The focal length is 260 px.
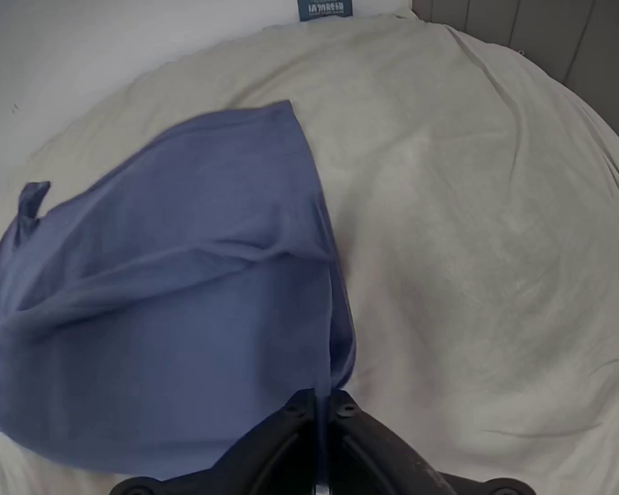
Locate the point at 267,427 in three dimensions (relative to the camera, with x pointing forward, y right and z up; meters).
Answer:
(0.069, -0.015, -0.058)

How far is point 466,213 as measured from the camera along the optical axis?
0.153 meters

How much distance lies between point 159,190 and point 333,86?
207mm

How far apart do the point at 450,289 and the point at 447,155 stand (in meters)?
0.114

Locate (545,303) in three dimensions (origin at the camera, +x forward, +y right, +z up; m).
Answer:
(0.115, 0.152, -0.030)

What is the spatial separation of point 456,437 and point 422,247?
0.112 meters

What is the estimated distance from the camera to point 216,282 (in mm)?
157

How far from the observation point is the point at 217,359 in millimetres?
132

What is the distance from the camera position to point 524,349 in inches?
4.17

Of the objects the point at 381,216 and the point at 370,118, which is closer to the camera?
the point at 381,216

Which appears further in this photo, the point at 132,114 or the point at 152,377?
the point at 132,114

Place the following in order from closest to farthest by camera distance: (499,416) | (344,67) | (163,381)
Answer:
(499,416) → (163,381) → (344,67)

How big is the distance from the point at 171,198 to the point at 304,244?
12.5 cm

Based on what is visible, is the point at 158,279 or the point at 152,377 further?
the point at 158,279

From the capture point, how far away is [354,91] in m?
0.240

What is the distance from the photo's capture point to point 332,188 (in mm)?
175

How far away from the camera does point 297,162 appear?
189 mm

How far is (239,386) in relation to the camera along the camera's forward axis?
4.85 inches

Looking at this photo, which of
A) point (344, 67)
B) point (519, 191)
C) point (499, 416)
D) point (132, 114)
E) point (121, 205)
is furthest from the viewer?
point (132, 114)

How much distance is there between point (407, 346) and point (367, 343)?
0.071ft

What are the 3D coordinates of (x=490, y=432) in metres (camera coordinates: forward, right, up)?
(0.088, 0.096, -0.096)

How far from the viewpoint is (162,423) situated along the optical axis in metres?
0.119

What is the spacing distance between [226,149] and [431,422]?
0.803ft
